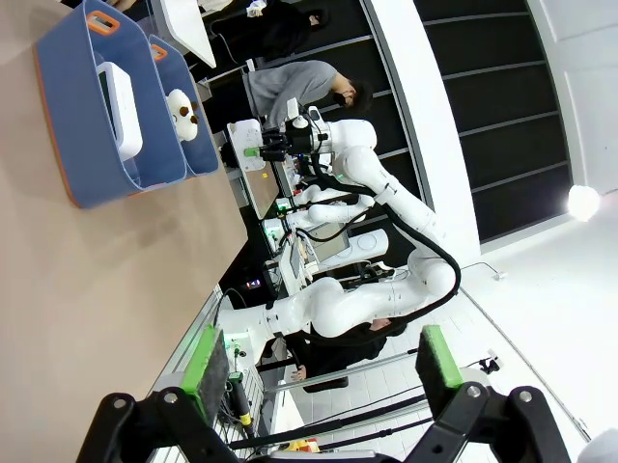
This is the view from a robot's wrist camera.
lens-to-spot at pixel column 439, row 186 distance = 440 centimetres
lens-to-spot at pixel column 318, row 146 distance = 90 centimetres
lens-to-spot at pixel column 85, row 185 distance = 35 centimetres
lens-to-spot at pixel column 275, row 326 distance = 100 centimetres
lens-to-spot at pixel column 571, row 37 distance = 295 centimetres
